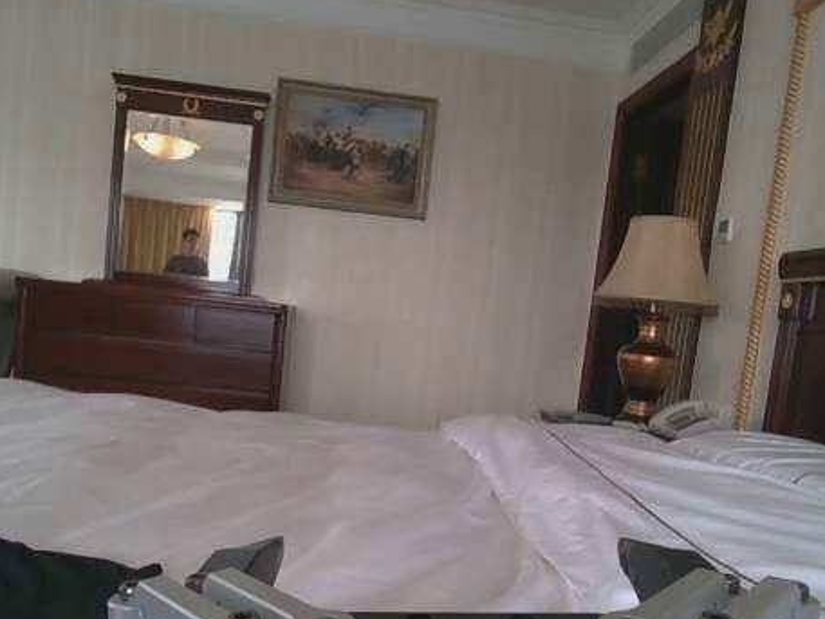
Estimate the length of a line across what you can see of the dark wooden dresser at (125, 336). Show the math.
Actual size ≈ 114.7 cm
Edge pixels: (18, 327), (282, 351)
Size in pixels = √((282 - 18)² + (351 - 327)²) = 265 px
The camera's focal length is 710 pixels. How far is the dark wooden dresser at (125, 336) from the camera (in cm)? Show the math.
Depth = focal length · actual size / size in pixels = 710 · 114.7 / 265 = 307.3 cm
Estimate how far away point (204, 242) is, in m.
3.551
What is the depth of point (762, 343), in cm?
223.4
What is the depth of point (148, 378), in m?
3.144
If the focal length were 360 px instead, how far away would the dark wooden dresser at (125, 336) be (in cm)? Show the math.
Depth = focal length · actual size / size in pixels = 360 · 114.7 / 265 = 155.8 cm
